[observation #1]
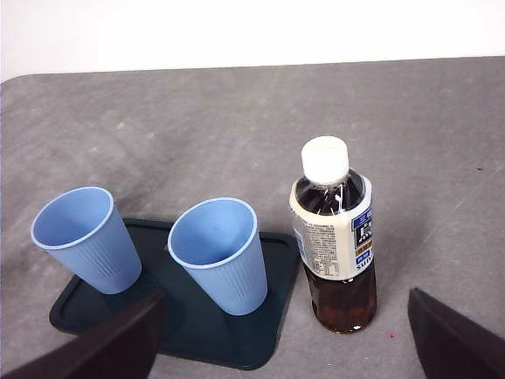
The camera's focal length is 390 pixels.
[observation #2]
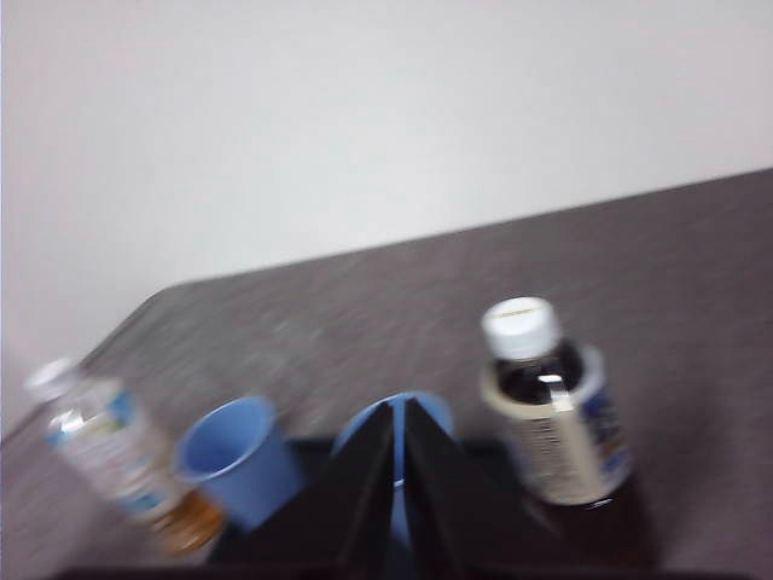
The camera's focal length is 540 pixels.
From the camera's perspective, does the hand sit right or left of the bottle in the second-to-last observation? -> Left
